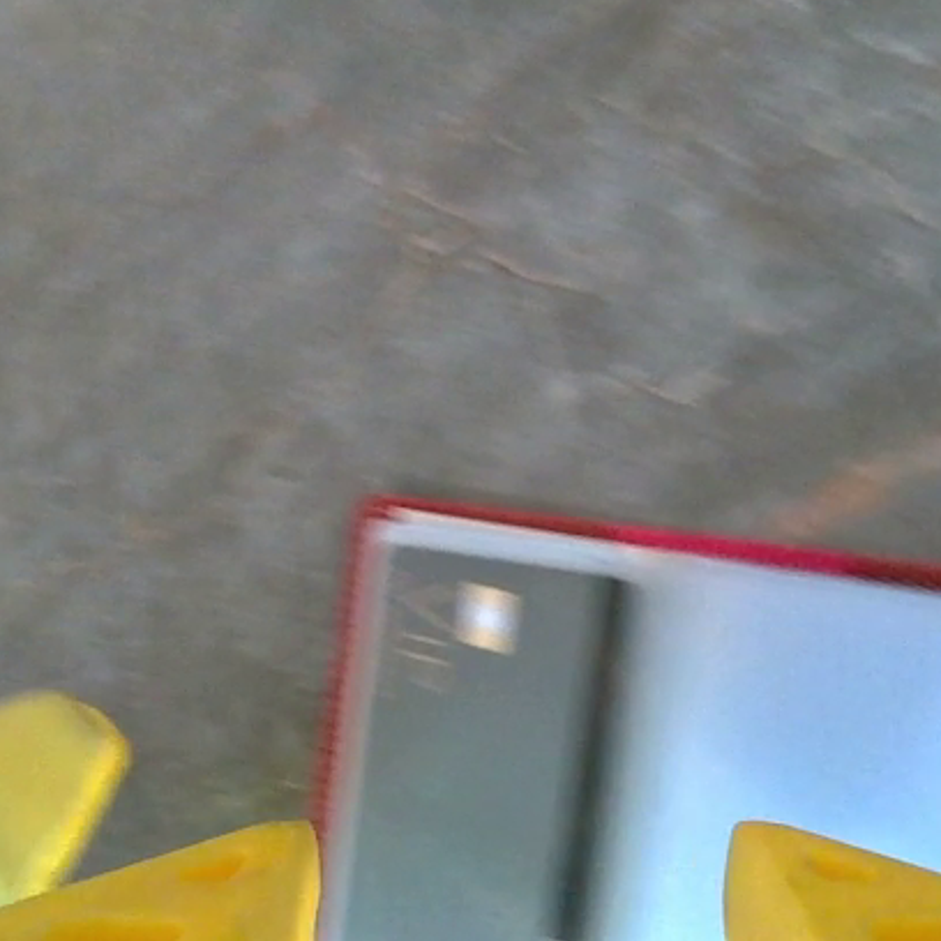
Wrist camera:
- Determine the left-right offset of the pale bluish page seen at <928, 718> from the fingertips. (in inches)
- 2.1 inches to the right
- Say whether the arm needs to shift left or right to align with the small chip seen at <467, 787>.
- Left
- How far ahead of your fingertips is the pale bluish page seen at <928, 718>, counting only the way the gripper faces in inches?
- 1.0 inches
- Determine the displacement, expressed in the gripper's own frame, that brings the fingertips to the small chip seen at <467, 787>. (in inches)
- 0.4 inches to the left, then 1.6 inches down, then 2.2 inches forward
